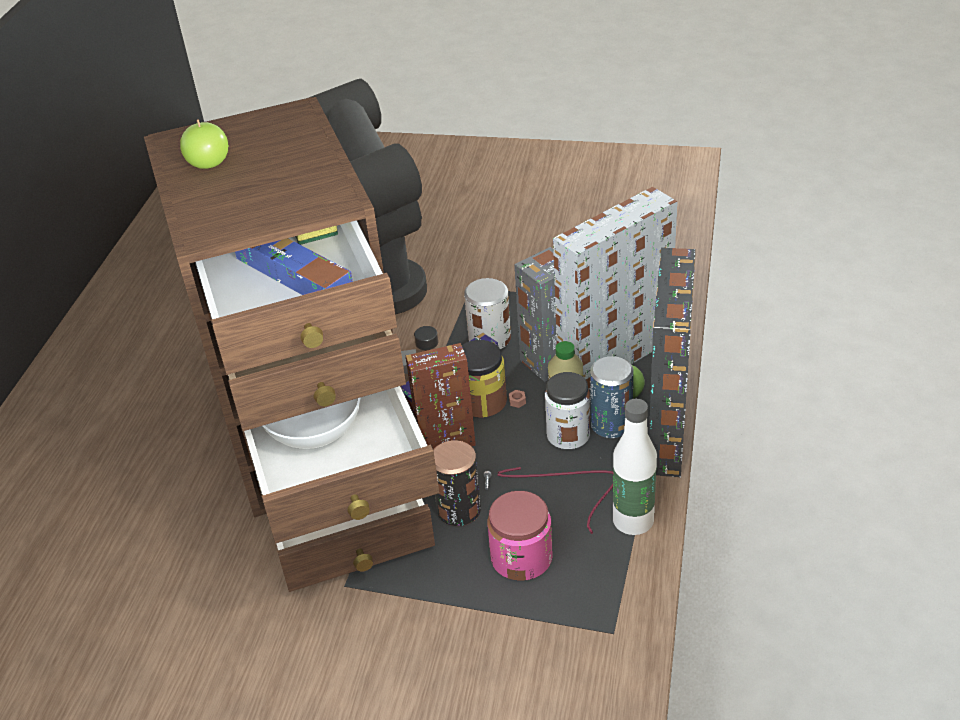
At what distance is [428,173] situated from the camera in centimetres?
248.1

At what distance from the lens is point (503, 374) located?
1.890 metres

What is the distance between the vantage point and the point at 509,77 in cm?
438.9

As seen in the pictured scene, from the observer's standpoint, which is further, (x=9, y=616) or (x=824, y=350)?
(x=824, y=350)

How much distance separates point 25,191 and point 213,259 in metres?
0.618

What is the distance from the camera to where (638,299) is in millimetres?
1910

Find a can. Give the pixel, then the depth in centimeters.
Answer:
[457, 483], 168.8 centimeters

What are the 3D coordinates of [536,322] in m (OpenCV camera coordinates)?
(0.091, -0.060, 1.906)

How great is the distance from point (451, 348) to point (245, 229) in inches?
15.72

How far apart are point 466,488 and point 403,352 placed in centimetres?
39.8

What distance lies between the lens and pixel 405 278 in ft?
7.012

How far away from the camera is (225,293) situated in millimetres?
1561

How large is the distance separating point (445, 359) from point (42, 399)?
75.6cm

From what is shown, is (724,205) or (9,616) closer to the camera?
(9,616)

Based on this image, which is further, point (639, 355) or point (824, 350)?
point (824, 350)

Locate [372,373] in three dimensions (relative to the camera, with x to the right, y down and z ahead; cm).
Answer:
(-13.8, 1.7, 151.6)

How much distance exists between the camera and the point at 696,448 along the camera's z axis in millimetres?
2922

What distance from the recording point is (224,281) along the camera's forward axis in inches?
62.22
